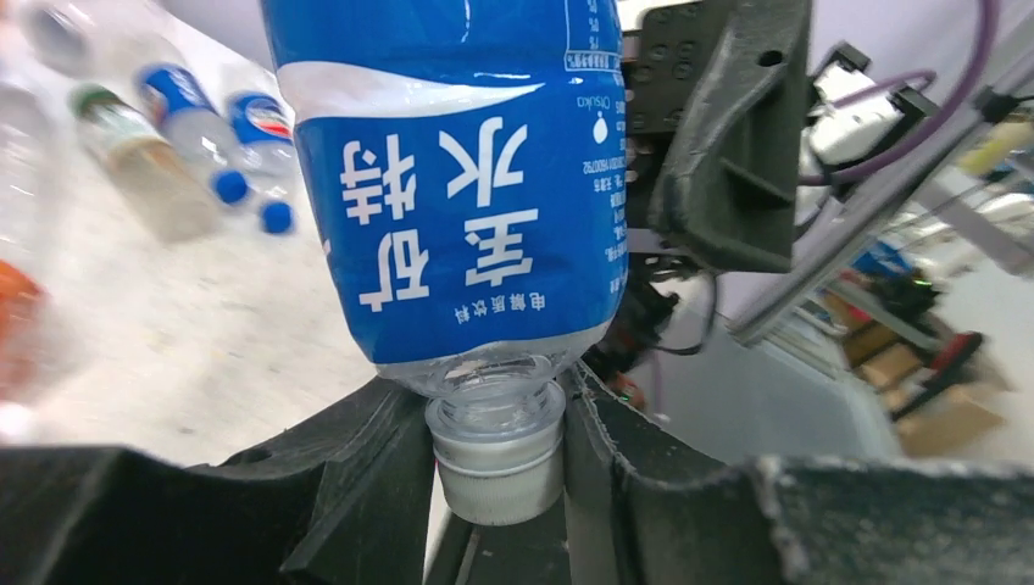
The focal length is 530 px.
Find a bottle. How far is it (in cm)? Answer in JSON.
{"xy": [457, 104], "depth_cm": 7.7}
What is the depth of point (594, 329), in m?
0.095
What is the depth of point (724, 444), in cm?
61.5
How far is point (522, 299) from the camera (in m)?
0.089
